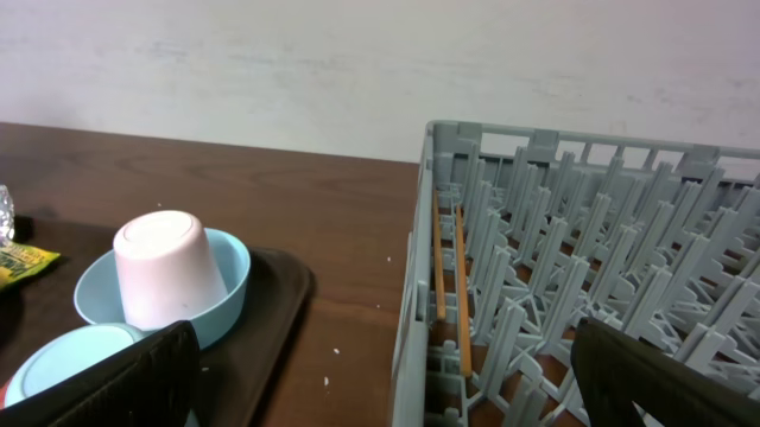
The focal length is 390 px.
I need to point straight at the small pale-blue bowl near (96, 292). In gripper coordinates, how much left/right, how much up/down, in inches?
Go 8.0 in to the left and 3.8 in down.
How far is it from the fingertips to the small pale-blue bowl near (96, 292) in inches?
10.8 in from the fingertips.
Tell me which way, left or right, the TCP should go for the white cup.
Looks like left.
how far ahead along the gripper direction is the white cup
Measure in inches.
Looks like 5.5 in.
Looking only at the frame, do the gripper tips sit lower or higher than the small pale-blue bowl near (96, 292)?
The gripper tips are lower in the frame.
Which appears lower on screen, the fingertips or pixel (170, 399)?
Pixel (170, 399) is lower in the photo.
